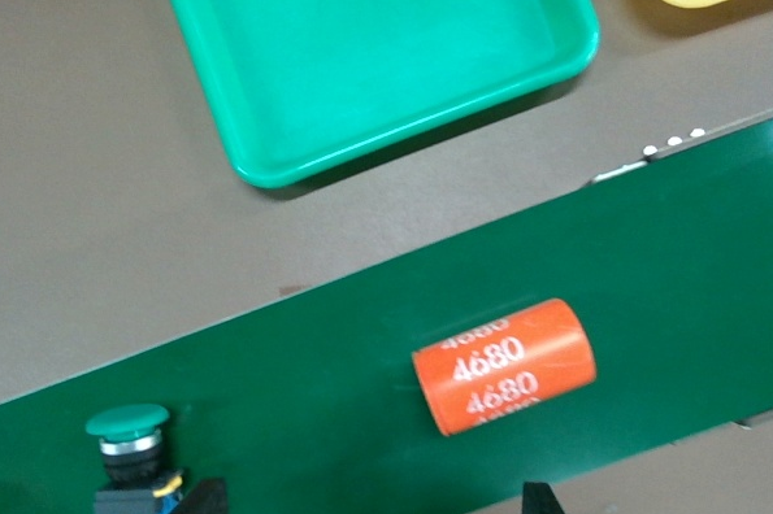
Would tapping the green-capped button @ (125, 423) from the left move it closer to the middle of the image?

yes

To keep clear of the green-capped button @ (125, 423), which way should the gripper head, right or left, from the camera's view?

right

